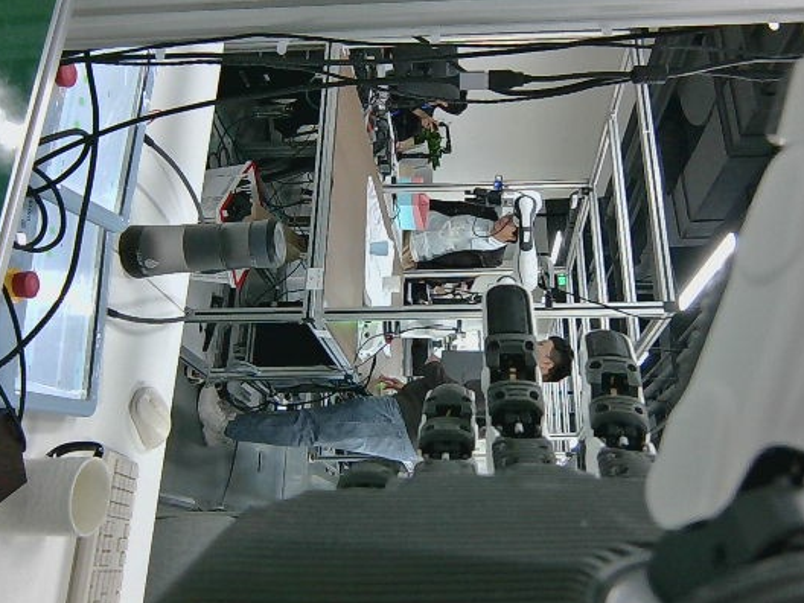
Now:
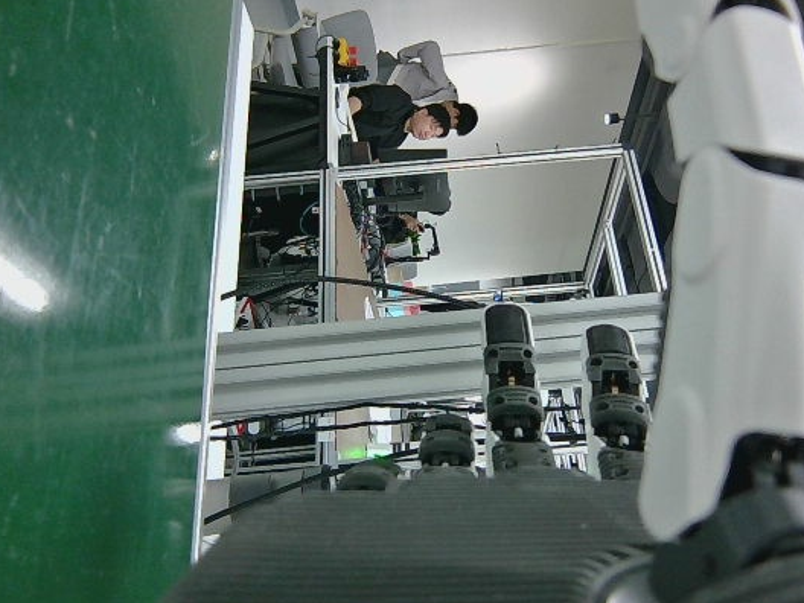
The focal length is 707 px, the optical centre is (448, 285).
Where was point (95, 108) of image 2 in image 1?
out of view
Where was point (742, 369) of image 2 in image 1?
moved
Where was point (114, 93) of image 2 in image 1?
out of view
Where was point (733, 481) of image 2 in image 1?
on the gripper
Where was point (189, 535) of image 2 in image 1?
[50, 0]
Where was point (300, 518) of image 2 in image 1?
on the gripper
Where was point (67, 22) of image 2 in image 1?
out of view
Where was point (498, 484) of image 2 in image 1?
on the gripper
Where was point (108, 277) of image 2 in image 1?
out of view
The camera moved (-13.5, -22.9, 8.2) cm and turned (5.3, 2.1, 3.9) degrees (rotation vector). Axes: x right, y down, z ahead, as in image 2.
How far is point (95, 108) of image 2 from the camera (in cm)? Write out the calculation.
Match in image 1: out of view, so can't triangulate
Estimated depth ≈ 27.0 cm
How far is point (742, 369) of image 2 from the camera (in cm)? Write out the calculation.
Match in image 1: it moved, so can't triangulate
Estimated depth ≈ 10.4 cm
